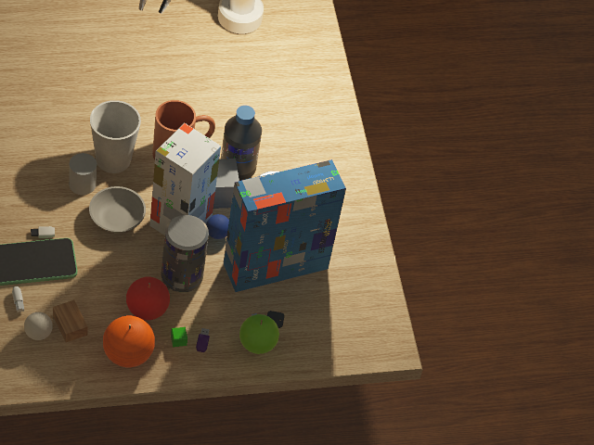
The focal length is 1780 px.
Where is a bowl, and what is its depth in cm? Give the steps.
Position in the image: (117, 209)
Endpoints: (89, 209), (145, 209)
Size in the image = 145 - 89 = 56 px
Physical size ≈ 8.8 cm
Depth = focal length * physical size / size in the image = 1780 * 8.8 / 56 = 279.7 cm
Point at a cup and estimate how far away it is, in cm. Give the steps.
Position in the image: (114, 134)
Endpoints: (115, 100), (115, 172)
Size in the image = 172 - 100 = 72 px
Physical size ≈ 11.9 cm
Depth = focal length * physical size / size in the image = 1780 * 11.9 / 72 = 294.2 cm
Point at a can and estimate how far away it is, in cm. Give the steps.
Position in the image: (184, 253)
Endpoints: (163, 251), (206, 256)
Size in the image = sqrt((206 - 163)^2 + (256 - 251)^2) = 43 px
Physical size ≈ 6.5 cm
Depth = focal length * physical size / size in the image = 1780 * 6.5 / 43 = 269.1 cm
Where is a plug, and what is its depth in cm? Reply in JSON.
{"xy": [202, 340], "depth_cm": 271.7}
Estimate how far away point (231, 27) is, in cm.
309.5
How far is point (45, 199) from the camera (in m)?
2.850
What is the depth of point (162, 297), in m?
2.701
